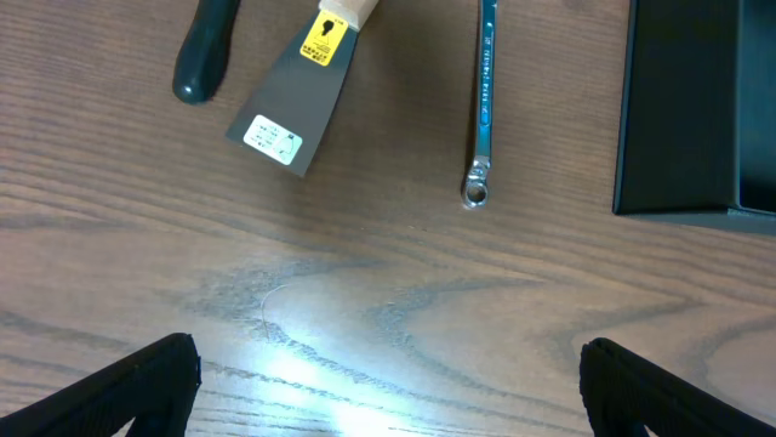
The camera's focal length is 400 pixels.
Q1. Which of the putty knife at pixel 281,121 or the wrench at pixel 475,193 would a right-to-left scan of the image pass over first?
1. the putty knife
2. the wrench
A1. 2

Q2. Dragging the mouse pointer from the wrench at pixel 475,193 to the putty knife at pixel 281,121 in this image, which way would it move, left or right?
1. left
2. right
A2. 1

